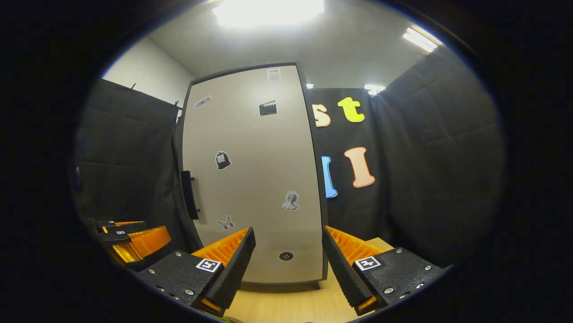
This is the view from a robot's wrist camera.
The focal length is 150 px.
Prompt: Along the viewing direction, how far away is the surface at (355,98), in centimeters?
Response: 92.6 centimeters.

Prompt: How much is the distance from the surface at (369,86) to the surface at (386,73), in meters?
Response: 0.320 meters.

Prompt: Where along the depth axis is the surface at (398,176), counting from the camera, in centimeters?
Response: 70.5 centimeters.

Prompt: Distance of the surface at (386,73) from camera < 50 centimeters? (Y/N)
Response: N.

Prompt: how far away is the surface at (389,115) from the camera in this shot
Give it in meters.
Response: 0.761 meters.

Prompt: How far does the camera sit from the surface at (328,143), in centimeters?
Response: 86.2 centimeters.

